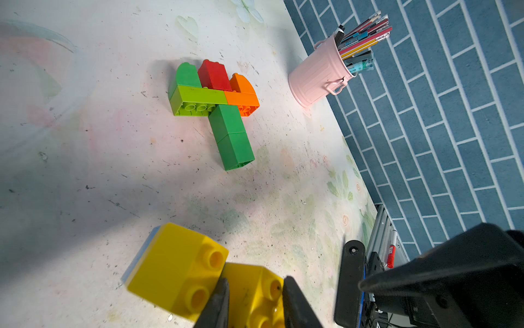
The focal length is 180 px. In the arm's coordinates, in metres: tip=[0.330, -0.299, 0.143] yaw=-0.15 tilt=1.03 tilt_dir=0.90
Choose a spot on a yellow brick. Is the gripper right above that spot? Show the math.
Yellow brick: pixel (252, 272)
Going straight down, the gripper lands at: (256, 280)
Offset right in the picture ≈ -0.009 m
Offset up in the picture ≈ 0.005 m
Picture right, in the arm's axes = (cos(yaw), sin(yaw)) = (cos(-0.15), sin(-0.15)) = (0.989, -0.149)
Picture up, in the arm's axes = (-sin(yaw), cos(yaw)) = (0.149, 0.989)
Move = offset right × picture right + offset up × picture up = -0.009 × (0.989, -0.149) + 0.005 × (0.149, 0.989) = (-0.008, 0.006) m
Goal = tip + move = (0.330, -0.299) + (-0.008, 0.006) = (0.322, -0.293) m
Distance to move = √((-0.008)² + 0.006²) = 0.010 m
Lined up (within 0.02 m)? 0.010 < 0.02, so yes
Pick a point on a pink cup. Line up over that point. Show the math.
Pink cup: pixel (314, 79)
Going straight down, the gripper lands at: (256, 280)
Offset right in the picture ≈ 0.223 m
Offset up in the picture ≈ 0.339 m
Picture right, in the arm's axes = (cos(yaw), sin(yaw)) = (cos(-0.15), sin(-0.15)) = (0.989, -0.149)
Picture up, in the arm's axes = (-sin(yaw), cos(yaw)) = (0.149, 0.989)
Move = offset right × picture right + offset up × picture up = 0.223 × (0.989, -0.149) + 0.339 × (0.149, 0.989) = (0.271, 0.302) m
Goal = tip + move = (0.330, -0.299) + (0.271, 0.302) = (0.601, 0.003) m
Distance to move = √(0.271² + 0.302²) = 0.406 m
Already lined up (within 0.02 m)? 0.406 ≥ 0.02, so no
